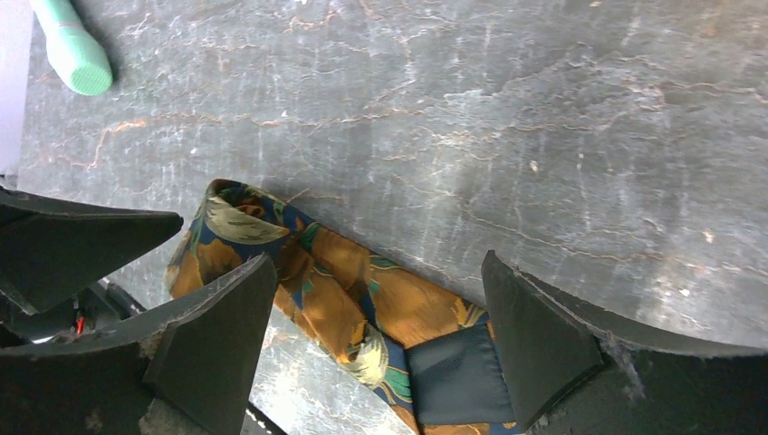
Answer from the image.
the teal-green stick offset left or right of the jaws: Left 271 millimeters
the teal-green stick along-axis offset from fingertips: 248 millimeters
